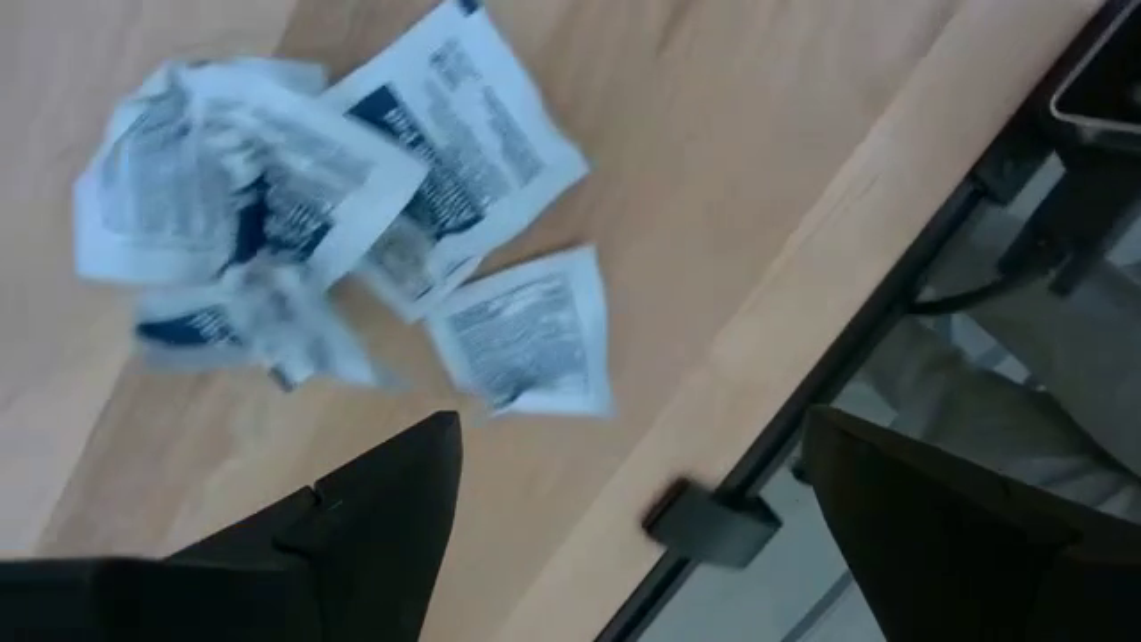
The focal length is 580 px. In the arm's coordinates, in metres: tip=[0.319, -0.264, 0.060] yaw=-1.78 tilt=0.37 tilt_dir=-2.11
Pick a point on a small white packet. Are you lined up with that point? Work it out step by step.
Small white packet: pixel (517, 329)
Spot straight below the gripper: (547, 317)
Error right in the image: about -0.008 m
Error up in the image: about -0.003 m
Image right, in the arm's axes = (cos(yaw), sin(yaw)) = (cos(-1.78), sin(-1.78)) = (-0.208, -0.978)
Image up, in the arm's axes = (-sin(yaw), cos(yaw)) = (0.978, -0.208)
Move = error right * image right + error up * image up = -0.008 * (-0.208, -0.978) + (-0.003) * (0.978, -0.208) = (-0.001, 0.008) m
Target = tip + move = (0.319, -0.264) + (-0.001, 0.008) = (0.318, -0.256) m
Length of the move = sqrt((-0.001)^2 + 0.008^2) = 0.008 m
Lined up (within 0.02 m)? 0.008 < 0.02, so yes
